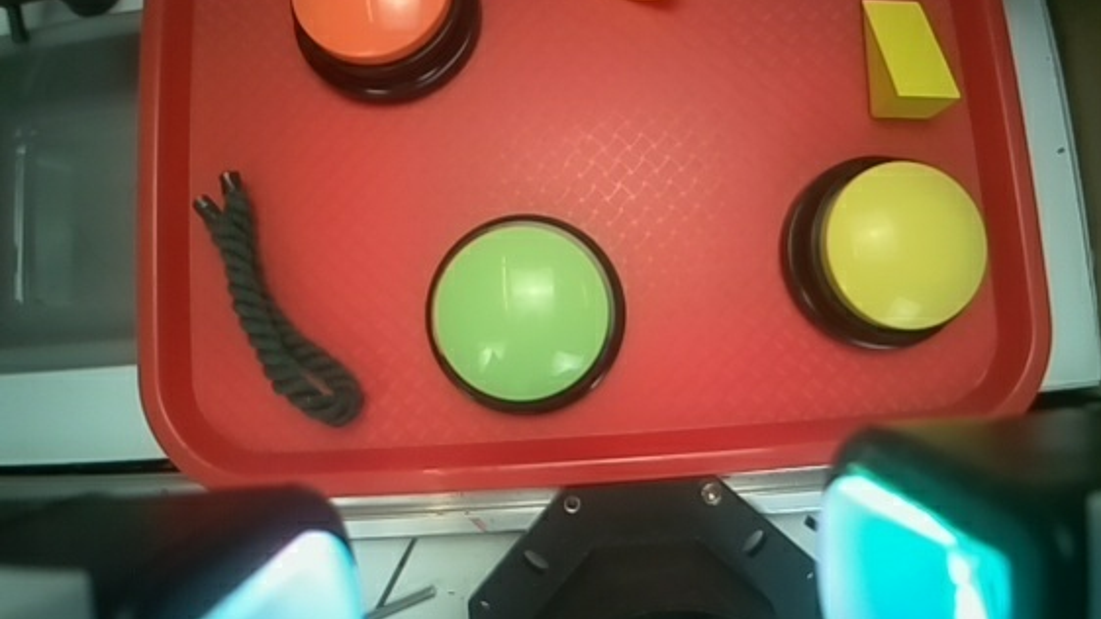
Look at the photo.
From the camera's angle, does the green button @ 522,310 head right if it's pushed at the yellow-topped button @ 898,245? Yes
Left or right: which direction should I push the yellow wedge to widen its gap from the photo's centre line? Right
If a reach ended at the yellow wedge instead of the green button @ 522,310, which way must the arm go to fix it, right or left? Left
